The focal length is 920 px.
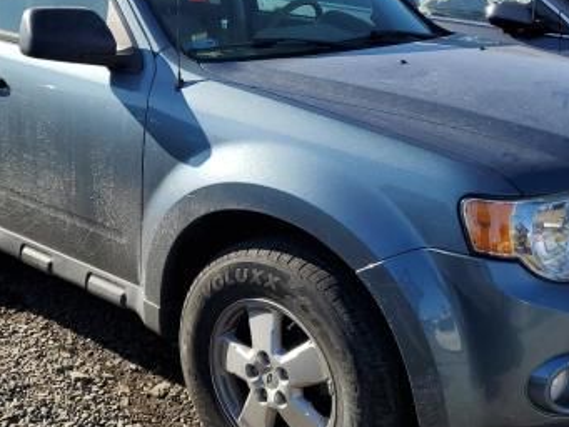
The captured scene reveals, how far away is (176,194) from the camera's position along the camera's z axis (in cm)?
288

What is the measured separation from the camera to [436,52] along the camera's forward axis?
3.39m

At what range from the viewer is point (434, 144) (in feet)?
8.01

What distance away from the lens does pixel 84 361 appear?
146 inches

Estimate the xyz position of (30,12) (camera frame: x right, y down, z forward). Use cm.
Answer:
(-81, -64, 288)

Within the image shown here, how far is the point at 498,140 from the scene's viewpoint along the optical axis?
2464 mm

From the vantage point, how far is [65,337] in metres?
3.92

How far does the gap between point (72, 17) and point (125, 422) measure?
143cm

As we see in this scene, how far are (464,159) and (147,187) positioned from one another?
110 centimetres

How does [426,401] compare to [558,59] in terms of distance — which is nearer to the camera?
[426,401]

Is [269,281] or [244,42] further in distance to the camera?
[244,42]

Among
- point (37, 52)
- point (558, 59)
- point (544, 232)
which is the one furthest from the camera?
point (558, 59)

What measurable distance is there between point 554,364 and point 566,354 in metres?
0.04

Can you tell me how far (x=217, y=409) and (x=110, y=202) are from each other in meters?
0.79

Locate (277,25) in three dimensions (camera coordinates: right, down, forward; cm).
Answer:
(-2, -70, 339)

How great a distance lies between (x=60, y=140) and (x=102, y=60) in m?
0.43

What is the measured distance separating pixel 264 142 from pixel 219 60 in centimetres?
51

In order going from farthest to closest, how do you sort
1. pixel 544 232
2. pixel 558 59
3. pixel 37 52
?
pixel 558 59 > pixel 37 52 > pixel 544 232

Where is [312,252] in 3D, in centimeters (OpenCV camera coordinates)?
(8, 11, 263)

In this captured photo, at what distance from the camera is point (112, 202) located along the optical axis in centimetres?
314

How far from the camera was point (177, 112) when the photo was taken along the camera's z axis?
2.90m

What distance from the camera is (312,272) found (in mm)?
2576

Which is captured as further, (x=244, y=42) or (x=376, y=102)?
(x=244, y=42)
